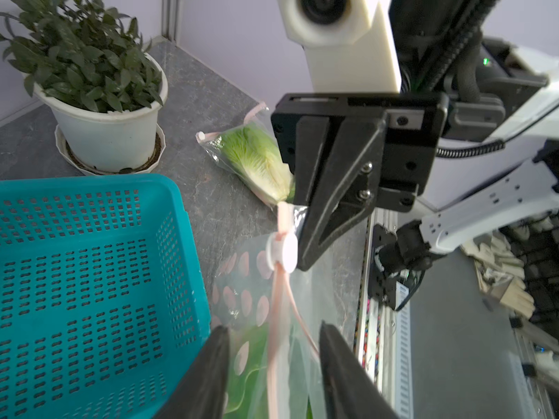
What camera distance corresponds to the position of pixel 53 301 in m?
0.296

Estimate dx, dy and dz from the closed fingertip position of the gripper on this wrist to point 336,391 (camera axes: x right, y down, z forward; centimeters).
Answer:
(2.1, 0.3, -2.2)

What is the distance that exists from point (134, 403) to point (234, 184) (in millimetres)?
363

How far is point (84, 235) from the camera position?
33.5 centimetres

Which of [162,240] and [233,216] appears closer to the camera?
[162,240]

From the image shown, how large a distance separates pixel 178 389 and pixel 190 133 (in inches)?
20.80

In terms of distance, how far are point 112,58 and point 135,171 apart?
181 mm

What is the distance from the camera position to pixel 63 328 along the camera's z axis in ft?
0.951

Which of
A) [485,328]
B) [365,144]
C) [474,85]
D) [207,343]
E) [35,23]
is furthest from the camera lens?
[485,328]

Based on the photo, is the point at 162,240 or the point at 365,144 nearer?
the point at 365,144

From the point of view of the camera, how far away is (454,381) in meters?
0.531

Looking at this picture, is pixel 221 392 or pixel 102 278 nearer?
pixel 221 392

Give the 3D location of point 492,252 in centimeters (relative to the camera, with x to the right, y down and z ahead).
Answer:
(70.1, 13.4, 81.0)

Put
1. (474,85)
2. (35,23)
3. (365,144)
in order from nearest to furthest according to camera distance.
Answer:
(365,144)
(474,85)
(35,23)

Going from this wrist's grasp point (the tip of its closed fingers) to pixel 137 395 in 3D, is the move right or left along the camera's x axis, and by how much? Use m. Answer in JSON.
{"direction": "left", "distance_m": 0.155}

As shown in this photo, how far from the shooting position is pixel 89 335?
29.8cm

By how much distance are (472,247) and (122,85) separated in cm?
98.7

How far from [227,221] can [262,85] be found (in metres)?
0.413

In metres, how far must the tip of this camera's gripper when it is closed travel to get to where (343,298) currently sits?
0.444

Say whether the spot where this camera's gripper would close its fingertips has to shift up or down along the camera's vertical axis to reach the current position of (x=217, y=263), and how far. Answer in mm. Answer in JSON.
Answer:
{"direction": "down", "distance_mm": 41}

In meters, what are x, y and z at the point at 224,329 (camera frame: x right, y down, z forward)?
(-0.021, 0.044, 0.091)

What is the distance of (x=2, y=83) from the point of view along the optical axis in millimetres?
356

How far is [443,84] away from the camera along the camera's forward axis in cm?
16.7

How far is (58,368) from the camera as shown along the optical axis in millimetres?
276

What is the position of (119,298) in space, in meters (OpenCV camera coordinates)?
(-0.231, 0.119, 0.330)

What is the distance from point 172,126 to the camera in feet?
1.663

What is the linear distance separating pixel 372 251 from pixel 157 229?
0.483m
